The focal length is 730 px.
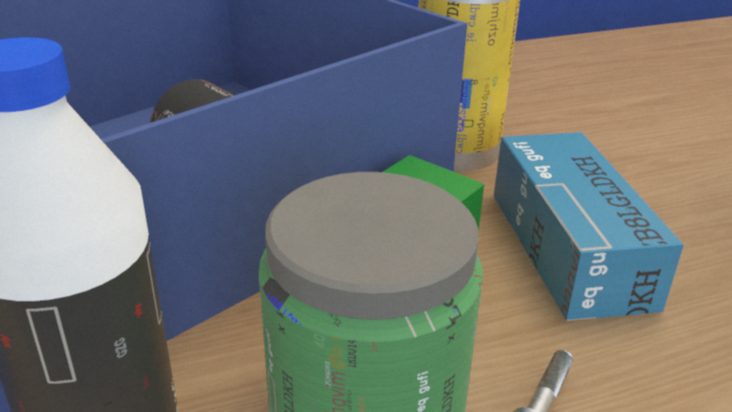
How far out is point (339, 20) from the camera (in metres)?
0.53

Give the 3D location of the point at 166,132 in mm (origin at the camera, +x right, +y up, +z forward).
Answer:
(-90, 33, 327)

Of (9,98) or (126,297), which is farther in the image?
(126,297)

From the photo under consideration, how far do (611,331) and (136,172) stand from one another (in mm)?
258

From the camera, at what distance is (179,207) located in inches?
13.74

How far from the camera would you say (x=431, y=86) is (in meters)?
0.45

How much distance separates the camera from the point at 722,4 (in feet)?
3.61

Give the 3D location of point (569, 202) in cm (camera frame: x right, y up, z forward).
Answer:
(11.6, 0.2, 41.3)

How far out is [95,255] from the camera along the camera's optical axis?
0.788 feet

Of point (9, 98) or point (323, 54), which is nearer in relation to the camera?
point (9, 98)

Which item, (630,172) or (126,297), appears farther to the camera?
(630,172)

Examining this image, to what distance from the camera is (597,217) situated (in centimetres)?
40.0

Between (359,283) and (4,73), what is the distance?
4.91 inches

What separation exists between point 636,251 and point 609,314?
0.04m

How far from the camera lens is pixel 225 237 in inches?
14.91

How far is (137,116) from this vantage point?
1.964ft

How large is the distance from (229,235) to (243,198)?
21 millimetres
